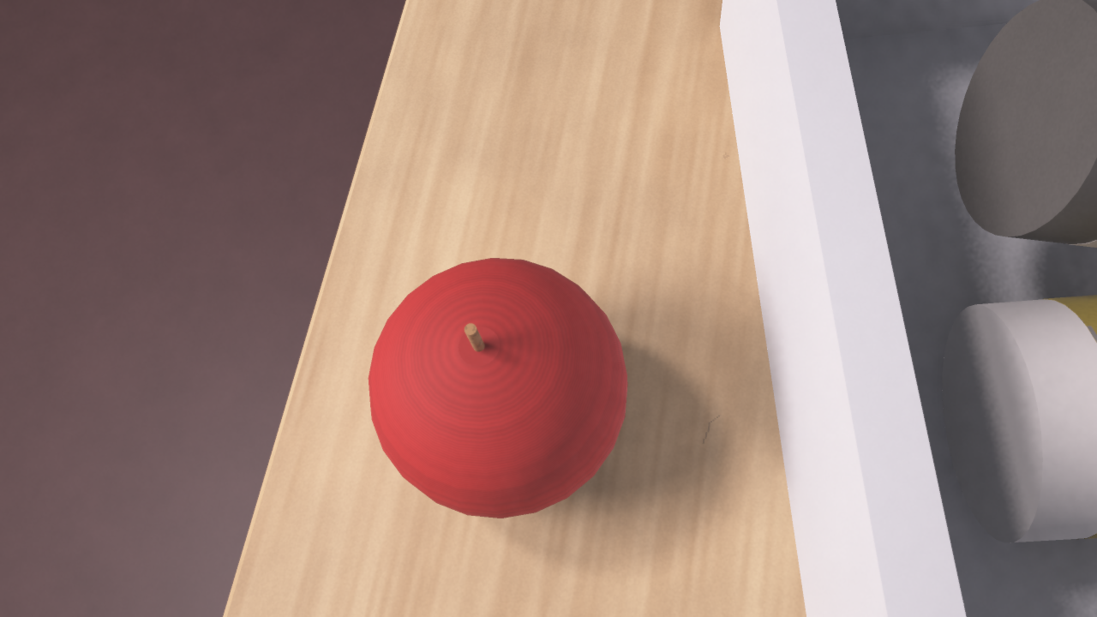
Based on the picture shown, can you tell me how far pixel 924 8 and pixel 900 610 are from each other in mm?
189

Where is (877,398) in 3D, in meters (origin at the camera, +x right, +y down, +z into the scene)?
(0.059, 0.016, 0.159)

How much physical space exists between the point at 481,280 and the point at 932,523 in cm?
10.3

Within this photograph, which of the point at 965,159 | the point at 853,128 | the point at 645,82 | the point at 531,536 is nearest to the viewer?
the point at 853,128

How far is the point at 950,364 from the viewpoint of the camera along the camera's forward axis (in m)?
0.219

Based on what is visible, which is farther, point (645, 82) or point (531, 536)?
point (645, 82)

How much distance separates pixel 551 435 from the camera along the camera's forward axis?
0.190m

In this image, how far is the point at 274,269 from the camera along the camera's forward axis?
116.1 cm

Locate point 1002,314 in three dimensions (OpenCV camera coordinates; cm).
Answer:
(9.7, 0.1, 19.0)

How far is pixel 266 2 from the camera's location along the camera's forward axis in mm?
1335

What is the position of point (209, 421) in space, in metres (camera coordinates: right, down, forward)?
(-0.413, 0.137, 1.090)

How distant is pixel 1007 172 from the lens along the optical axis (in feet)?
0.623

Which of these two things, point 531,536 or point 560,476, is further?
point 531,536

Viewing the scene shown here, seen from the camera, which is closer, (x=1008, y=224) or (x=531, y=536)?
(x=1008, y=224)

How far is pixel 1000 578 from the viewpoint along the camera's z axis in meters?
0.212

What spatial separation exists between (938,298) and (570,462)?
116mm

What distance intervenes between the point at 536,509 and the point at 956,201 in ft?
0.481

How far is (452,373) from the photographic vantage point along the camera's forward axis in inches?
7.43

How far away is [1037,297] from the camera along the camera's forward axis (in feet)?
0.779

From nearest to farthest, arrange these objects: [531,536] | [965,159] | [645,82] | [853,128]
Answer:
[853,128]
[965,159]
[531,536]
[645,82]

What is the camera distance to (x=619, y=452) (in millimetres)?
236

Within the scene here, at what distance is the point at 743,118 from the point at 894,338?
10.7 cm

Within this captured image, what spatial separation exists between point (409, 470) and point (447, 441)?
1.6 centimetres
